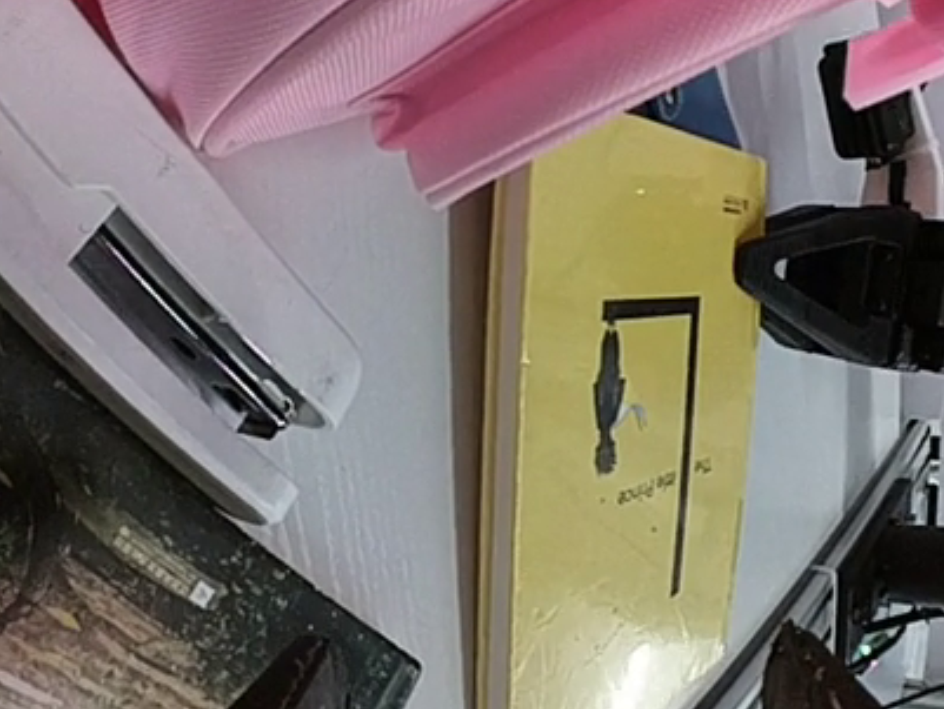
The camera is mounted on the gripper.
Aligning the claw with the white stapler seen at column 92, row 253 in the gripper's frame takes 2.9 inches left and 1.6 inches up.
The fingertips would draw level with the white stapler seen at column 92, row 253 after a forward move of 1.4 inches.
